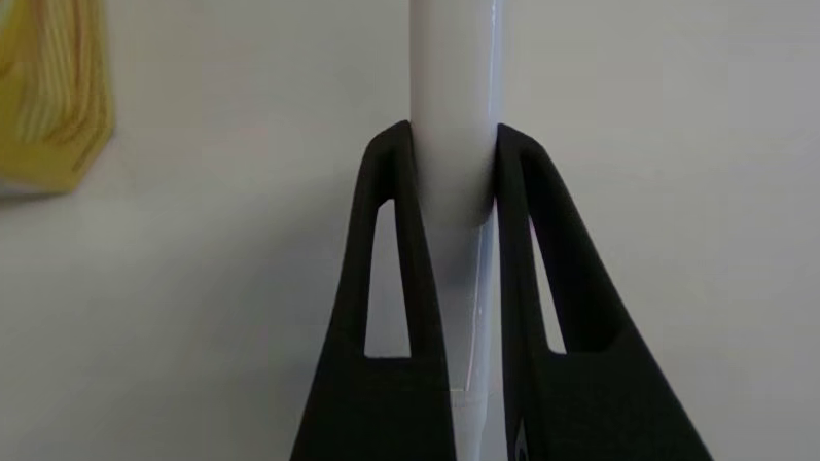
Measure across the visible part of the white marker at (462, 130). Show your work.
Real size ≈ 1.4 cm
Endpoints: (413, 129), (496, 131)
Apparent size = √((496 - 413)² + (131 - 129)²) = 83 px
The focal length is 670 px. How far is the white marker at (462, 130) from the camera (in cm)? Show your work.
Distance from the camera = focal length · real size / apparent size = 670 · 1.4 / 83 = 11.3 cm
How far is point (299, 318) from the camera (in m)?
0.153
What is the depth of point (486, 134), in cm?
11.1
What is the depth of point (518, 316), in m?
0.084
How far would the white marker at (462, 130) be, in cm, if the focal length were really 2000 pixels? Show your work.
Distance from the camera = focal length · real size / apparent size = 2000 · 1.4 / 83 = 33.7 cm
